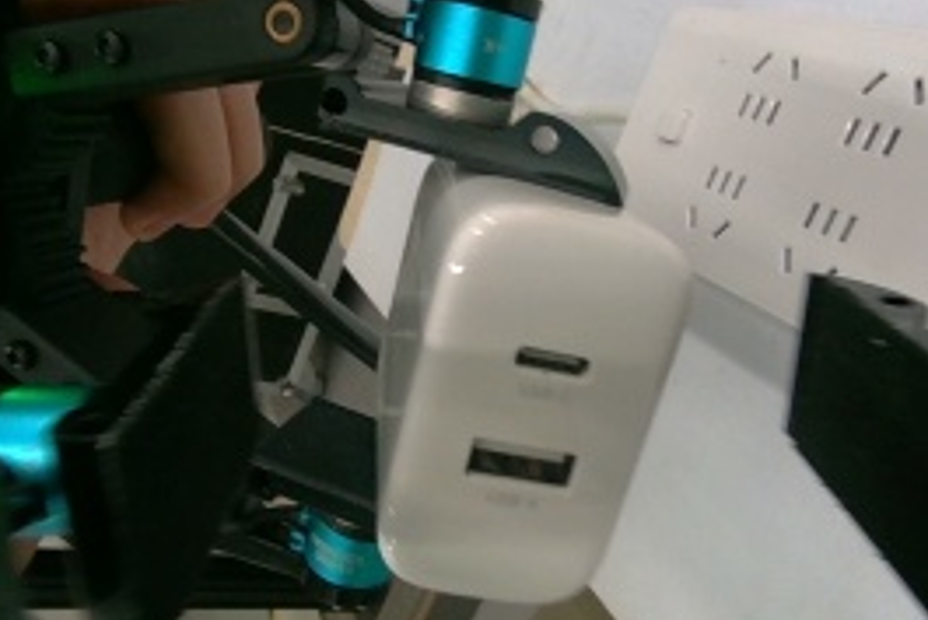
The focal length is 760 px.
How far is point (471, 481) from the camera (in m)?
0.07
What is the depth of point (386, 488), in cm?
7.2
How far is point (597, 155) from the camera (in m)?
0.08
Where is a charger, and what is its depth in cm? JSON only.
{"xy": [527, 383], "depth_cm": 6.8}
